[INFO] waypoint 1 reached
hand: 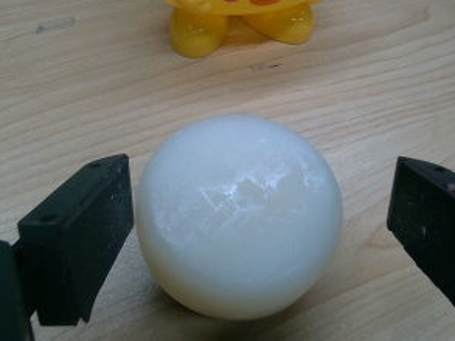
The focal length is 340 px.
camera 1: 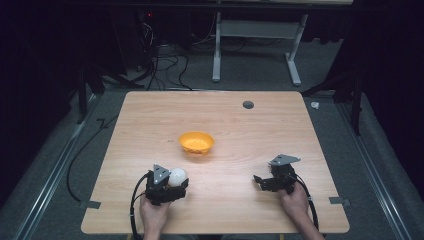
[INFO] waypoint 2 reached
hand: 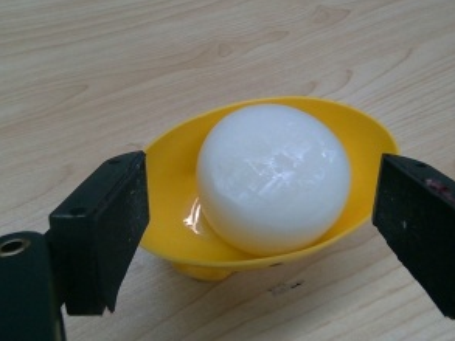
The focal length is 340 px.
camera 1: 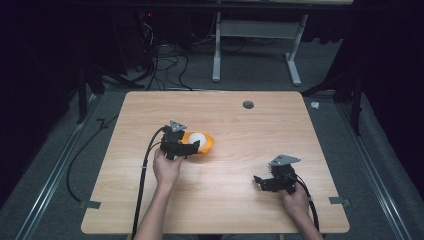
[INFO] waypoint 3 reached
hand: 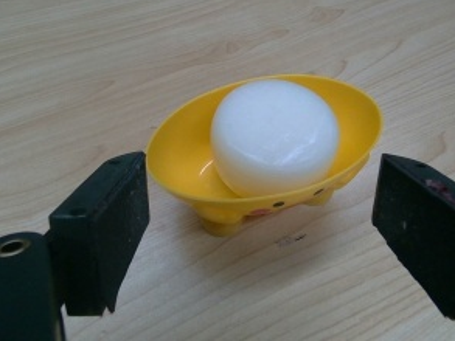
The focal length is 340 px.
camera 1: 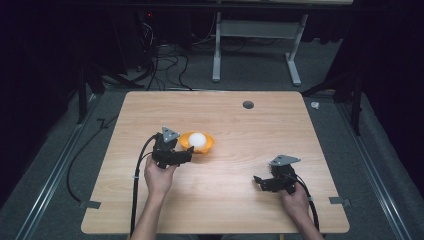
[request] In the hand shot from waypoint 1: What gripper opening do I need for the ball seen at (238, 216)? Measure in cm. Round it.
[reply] 6
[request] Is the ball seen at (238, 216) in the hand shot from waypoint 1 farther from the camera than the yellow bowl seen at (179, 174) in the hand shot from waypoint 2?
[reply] No.
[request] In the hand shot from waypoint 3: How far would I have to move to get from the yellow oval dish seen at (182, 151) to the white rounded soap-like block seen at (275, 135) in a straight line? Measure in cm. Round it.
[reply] 5
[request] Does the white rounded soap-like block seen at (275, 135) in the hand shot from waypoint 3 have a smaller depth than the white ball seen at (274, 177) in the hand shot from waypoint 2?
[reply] No.
